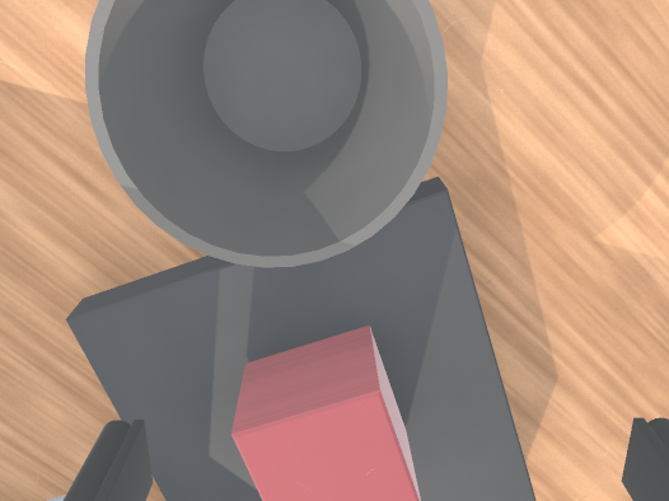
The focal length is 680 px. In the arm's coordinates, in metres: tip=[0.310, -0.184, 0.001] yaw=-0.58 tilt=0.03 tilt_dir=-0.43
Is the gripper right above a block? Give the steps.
Block: pixel (324, 439)
Going straight down, the gripper lands at: (360, 286)
Gap right in the picture: about -0.014 m
Gap up in the picture: about -0.030 m
Picture right, in the arm's axes = (cos(yaw), sin(yaw)) = (cos(-0.58), sin(-0.58)) = (0.836, -0.548)
Picture up, in the arm's axes = (-sin(yaw), cos(yaw)) = (0.548, 0.836)
Move = gap right * picture right + gap up * picture up = -0.014 * (0.836, -0.548) + (-0.030) * (0.548, 0.836) = (-0.028, -0.017) m
Goal = tip + move = (0.310, -0.184) + (-0.028, -0.017) = (0.282, -0.201) m
Distance to move = sqrt((-0.028)^2 + (-0.017)^2) = 0.033 m
Lined up (within 0.02 m)? 0.033 >= 0.02, so no
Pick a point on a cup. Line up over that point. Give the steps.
Cup: pixel (267, 118)
Going straight down, the gripper lands at: (360, 286)
Gap right in the picture: about -0.031 m
Gap up in the picture: about 0.054 m
Picture right, in the arm's axes = (cos(yaw), sin(yaw)) = (cos(-0.58), sin(-0.58)) = (0.836, -0.548)
Picture up, in the arm's axes = (-sin(yaw), cos(yaw)) = (0.548, 0.836)
Move = gap right * picture right + gap up * picture up = -0.031 * (0.836, -0.548) + 0.054 * (0.548, 0.836) = (0.004, 0.062) m
Goal = tip + move = (0.310, -0.184) + (0.004, 0.062) = (0.314, -0.122) m
Distance to move = sqrt(0.004^2 + 0.062^2) = 0.062 m
Already lined up (within 0.02 m)? 0.062 >= 0.02, so no
